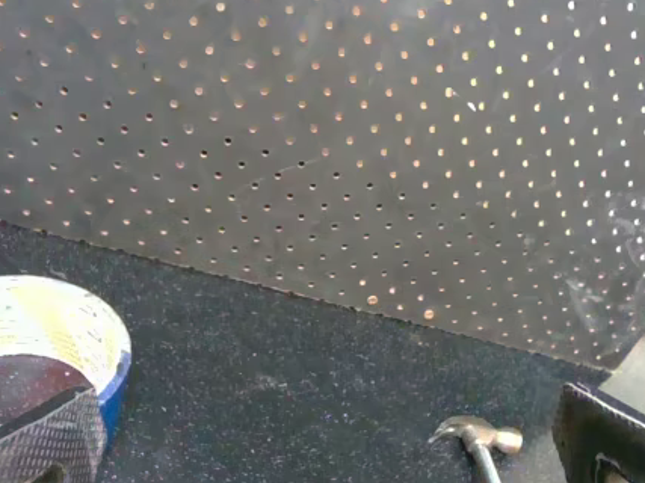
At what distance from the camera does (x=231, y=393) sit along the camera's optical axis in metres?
0.29

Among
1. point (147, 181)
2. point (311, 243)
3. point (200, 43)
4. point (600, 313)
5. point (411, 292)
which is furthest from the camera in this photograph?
point (600, 313)

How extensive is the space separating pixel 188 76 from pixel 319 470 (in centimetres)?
24.2

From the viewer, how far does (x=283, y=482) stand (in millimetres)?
253

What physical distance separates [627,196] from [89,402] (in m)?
0.40

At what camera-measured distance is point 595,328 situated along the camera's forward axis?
1.413 ft

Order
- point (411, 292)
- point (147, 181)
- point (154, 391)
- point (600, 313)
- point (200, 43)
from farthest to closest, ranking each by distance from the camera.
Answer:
point (600, 313), point (411, 292), point (147, 181), point (200, 43), point (154, 391)

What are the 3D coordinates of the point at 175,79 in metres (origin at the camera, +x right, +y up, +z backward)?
(-0.090, 0.100, -0.304)

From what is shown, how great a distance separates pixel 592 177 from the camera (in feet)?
1.18

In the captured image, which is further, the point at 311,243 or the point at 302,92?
the point at 311,243

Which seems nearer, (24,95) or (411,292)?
(24,95)

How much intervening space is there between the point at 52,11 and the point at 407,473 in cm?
33.3

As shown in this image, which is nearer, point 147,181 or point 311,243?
point 147,181

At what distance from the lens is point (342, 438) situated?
28.8 cm

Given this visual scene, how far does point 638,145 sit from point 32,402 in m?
0.41

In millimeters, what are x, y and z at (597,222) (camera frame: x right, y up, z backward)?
(213, 15, -378)

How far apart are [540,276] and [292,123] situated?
0.773 feet

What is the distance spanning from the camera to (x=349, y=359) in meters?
0.34

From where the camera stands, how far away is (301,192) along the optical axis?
1.135ft

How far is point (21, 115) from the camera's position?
30.8 centimetres

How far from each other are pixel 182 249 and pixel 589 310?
34.1 cm

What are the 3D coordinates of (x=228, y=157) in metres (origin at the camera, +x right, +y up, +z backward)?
(-0.062, 0.056, -0.330)

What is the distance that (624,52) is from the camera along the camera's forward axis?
1.039 ft
